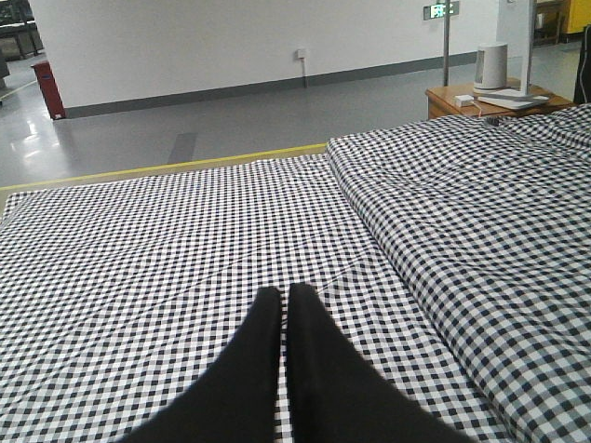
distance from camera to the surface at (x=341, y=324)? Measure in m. approx. 0.782 m
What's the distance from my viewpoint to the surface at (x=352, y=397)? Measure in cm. approx. 7.0 cm
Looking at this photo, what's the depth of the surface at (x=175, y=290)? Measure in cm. approx. 91.8 cm
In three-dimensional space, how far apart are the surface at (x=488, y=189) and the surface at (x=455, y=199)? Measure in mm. approx. 75 mm
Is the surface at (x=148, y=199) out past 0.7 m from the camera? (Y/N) Y
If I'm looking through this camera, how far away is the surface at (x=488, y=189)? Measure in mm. approx. 982 mm
